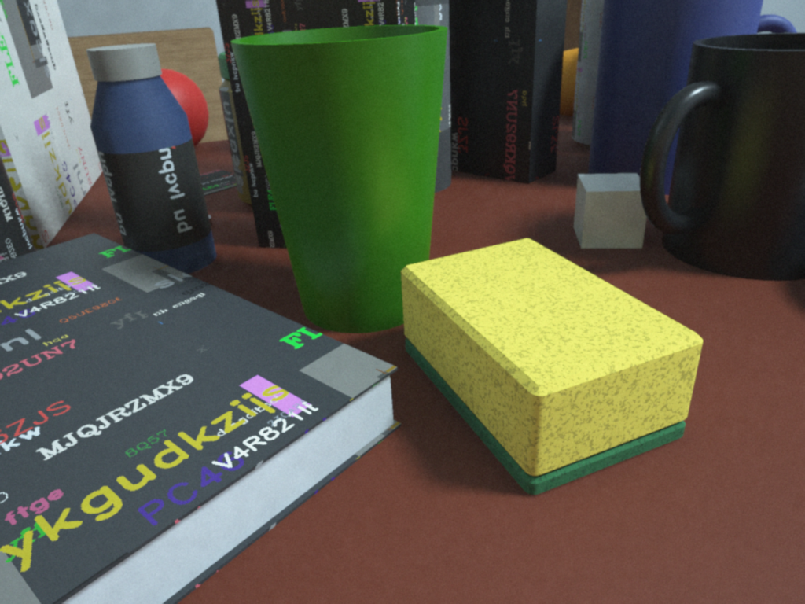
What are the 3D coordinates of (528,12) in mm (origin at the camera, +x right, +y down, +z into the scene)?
(78, -178, 370)

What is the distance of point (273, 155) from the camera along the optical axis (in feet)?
0.72

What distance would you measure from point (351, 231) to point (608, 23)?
25.3 cm

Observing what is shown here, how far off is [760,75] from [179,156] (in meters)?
0.26

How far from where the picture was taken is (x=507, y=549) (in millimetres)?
151

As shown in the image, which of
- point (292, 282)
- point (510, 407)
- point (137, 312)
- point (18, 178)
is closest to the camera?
point (510, 407)

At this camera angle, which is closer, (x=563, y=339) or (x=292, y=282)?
(x=563, y=339)

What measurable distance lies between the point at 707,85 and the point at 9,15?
1.257ft

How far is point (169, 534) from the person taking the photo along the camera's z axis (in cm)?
13.8

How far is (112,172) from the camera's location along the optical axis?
286 millimetres

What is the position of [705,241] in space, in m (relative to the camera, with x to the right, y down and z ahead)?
(0.141, -0.028, 0.280)

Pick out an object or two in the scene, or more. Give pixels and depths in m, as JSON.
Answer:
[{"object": "sponge", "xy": [548, 360], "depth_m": 0.160}, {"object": "bottle", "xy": [148, 159], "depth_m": 0.282}]

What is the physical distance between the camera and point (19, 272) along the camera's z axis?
0.27 m

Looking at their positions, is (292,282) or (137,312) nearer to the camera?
(137,312)

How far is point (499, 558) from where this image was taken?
149 millimetres

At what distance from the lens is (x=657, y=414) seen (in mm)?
173

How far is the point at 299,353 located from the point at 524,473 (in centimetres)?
7.9

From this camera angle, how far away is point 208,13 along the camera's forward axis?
3586mm
